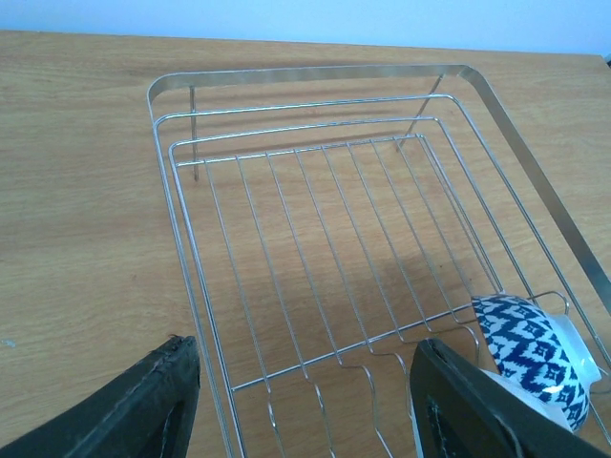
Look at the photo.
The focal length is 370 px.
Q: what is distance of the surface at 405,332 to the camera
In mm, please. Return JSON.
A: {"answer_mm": 348}
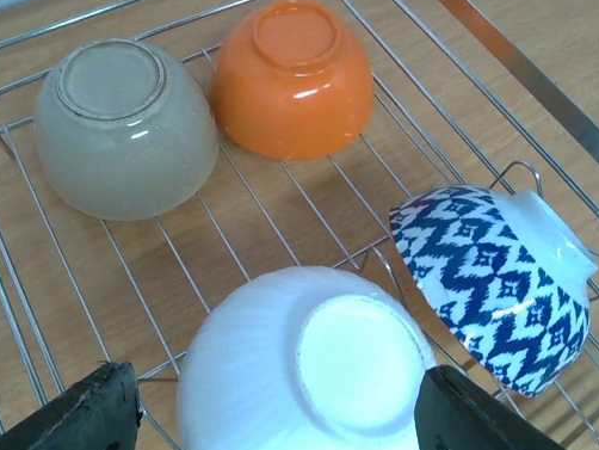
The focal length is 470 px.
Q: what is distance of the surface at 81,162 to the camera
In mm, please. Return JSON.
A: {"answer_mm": 248}
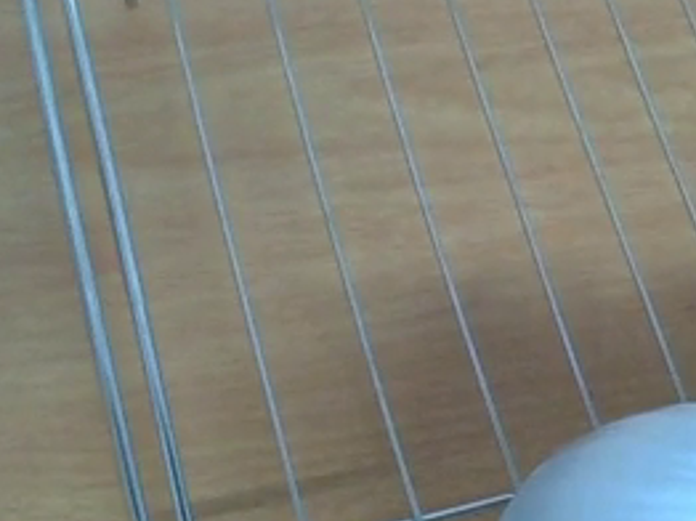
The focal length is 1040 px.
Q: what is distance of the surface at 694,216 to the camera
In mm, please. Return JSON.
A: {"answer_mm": 360}
